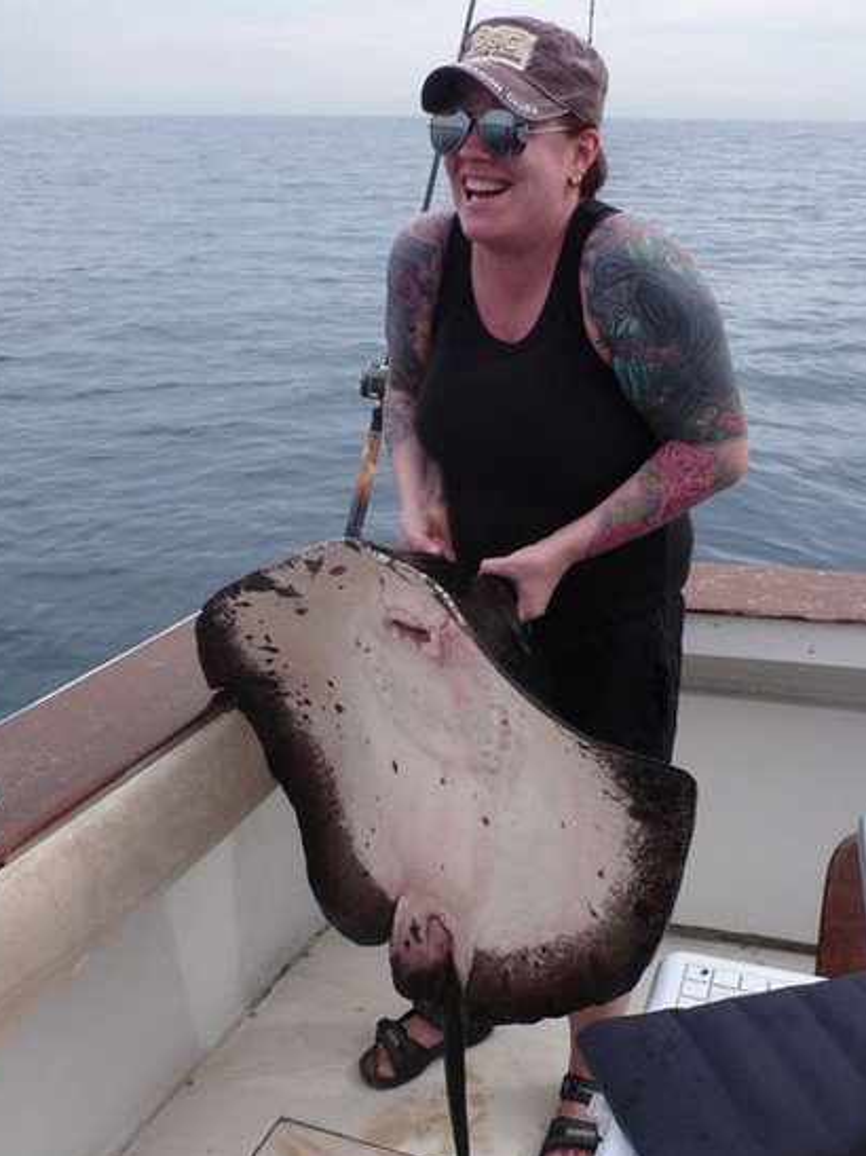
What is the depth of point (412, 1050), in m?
2.076
